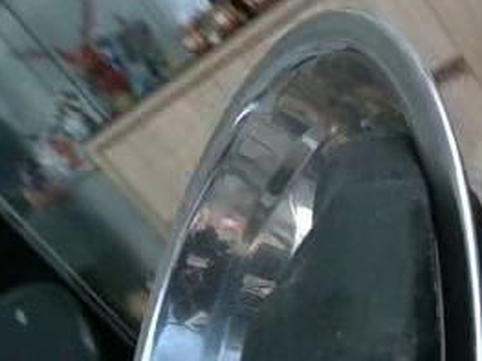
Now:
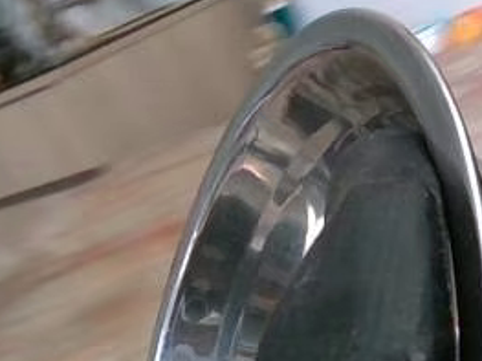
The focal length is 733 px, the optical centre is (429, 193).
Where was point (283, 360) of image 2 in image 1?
on the gripper
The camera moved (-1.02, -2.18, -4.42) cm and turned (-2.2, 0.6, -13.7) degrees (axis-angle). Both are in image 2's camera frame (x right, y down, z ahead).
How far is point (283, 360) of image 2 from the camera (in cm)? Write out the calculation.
Match in image 1: it moves with the camera, so can't triangulate
Depth by eye ≈ 6.3 cm
